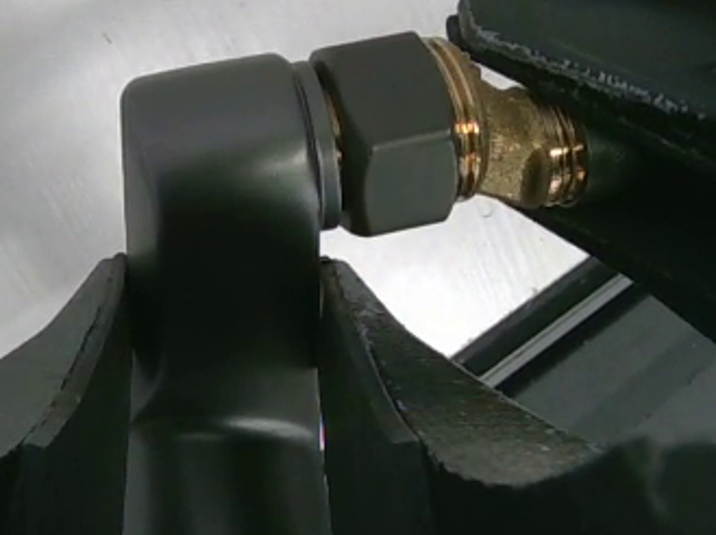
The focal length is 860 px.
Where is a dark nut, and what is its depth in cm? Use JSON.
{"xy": [384, 81], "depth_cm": 12.8}
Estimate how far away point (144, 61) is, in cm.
27.5
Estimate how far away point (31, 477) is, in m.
0.071
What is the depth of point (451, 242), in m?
0.346
